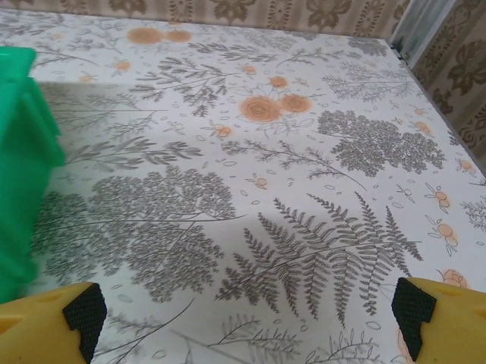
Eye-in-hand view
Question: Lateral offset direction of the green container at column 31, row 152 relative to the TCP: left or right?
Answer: Left.

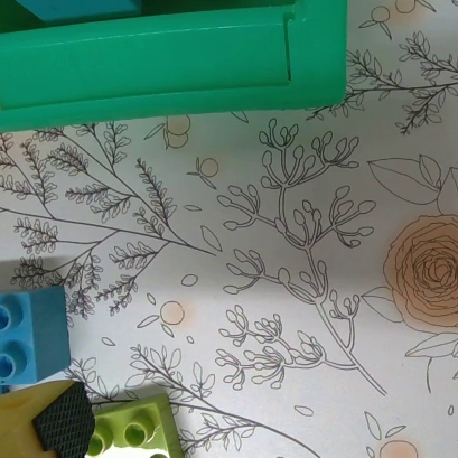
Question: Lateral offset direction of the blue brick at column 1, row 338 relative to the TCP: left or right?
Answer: Left.

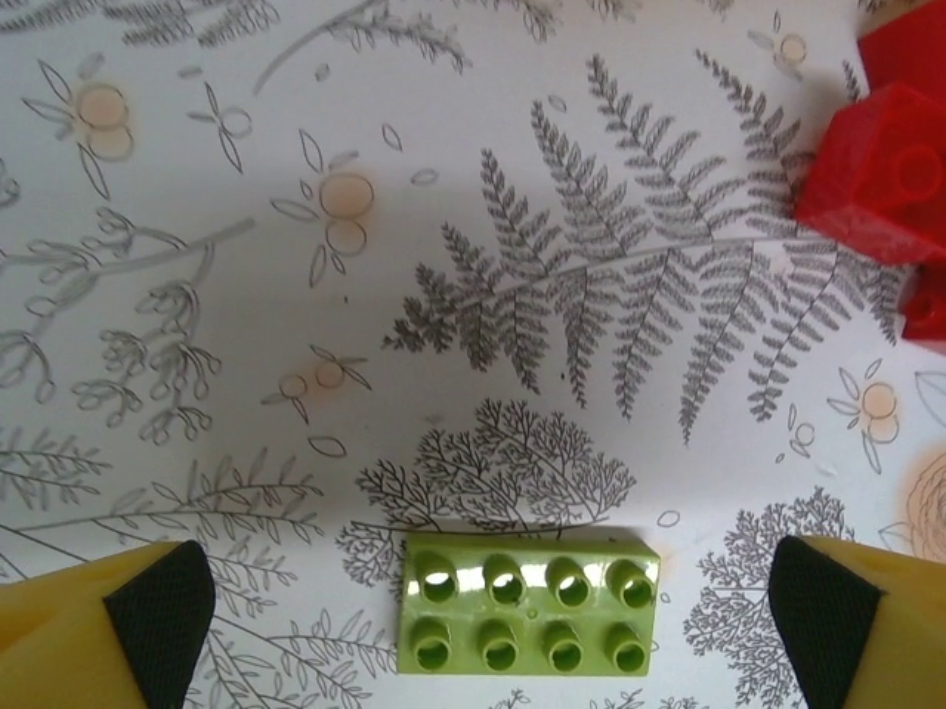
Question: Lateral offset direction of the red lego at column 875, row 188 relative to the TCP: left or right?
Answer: Right.

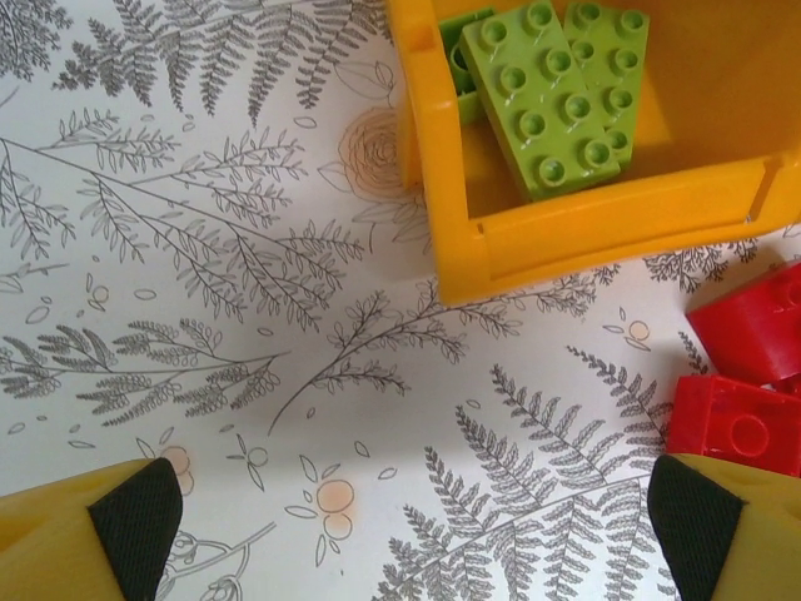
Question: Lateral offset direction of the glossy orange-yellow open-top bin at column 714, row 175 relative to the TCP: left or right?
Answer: Right.

